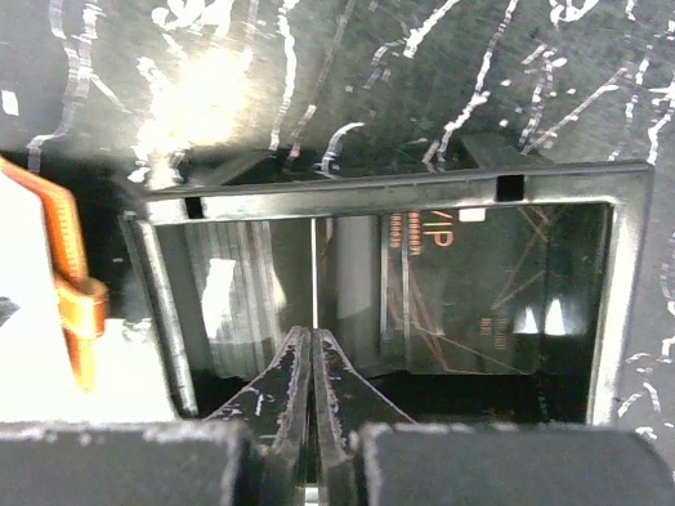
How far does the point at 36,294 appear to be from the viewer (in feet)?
0.763

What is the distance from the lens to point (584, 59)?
0.193 metres

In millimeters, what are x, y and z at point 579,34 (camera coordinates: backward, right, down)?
(-190, 88, -80)

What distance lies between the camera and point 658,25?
18.6cm

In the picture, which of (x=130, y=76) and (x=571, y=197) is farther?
(x=130, y=76)

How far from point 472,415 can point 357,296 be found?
0.067m

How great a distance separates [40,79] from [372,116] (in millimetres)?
150

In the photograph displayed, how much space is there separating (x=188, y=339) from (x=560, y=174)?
130 millimetres

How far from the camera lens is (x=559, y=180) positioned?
5.23 inches

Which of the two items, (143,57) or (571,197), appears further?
(143,57)

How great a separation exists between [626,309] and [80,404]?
0.937 feet

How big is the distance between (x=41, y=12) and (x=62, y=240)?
0.098 metres

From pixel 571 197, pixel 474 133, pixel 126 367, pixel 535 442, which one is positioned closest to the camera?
pixel 535 442

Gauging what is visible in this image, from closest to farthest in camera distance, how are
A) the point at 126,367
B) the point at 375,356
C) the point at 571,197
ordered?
the point at 571,197
the point at 375,356
the point at 126,367

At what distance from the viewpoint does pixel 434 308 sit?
0.216 meters

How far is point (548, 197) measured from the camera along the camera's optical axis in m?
0.134

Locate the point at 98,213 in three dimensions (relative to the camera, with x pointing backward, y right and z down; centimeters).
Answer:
(-24.3, -11.7, -2.0)

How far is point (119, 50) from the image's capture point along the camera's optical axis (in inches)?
8.46

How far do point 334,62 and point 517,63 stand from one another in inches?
2.76

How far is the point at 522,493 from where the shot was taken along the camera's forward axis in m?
0.032

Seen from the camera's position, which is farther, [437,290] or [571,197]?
[437,290]

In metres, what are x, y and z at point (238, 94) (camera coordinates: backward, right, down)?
(-0.214, -0.042, -0.067)

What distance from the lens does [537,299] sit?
20.6 cm
